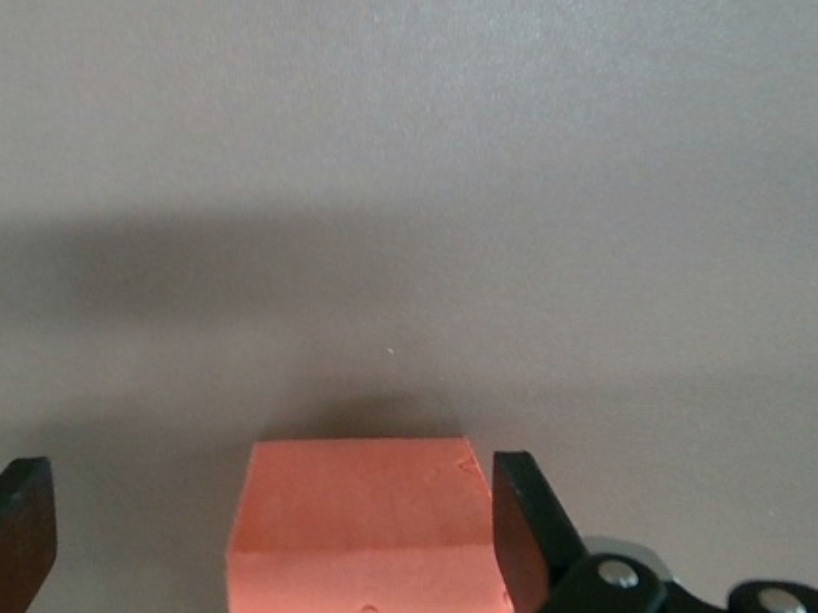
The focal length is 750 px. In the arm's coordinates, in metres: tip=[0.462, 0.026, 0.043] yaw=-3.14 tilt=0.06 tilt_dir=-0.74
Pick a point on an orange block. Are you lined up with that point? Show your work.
Orange block: pixel (361, 546)
Going straight down, the gripper lands at: (291, 394)
Offset right in the image ≈ 0.019 m
Offset up in the image ≈ -0.018 m
Image right, in the arm's axes = (cos(yaw), sin(yaw)) = (cos(-3.14), sin(-3.14)) = (-1.000, -0.002)
Image up, in the arm's axes = (-sin(yaw), cos(yaw)) = (0.002, -1.000)
Move = offset right × image right + offset up × image up = 0.019 × (-1.000, -0.002) + (-0.018) × (0.002, -1.000) = (-0.019, 0.018) m
New position = tip + move = (0.462, 0.026) + (-0.019, 0.018) = (0.443, 0.044) m
Length of the move = √((-0.019)² + 0.018²) = 0.026 m
Lined up (within 0.02 m)? 0.026 ≥ 0.02, so no
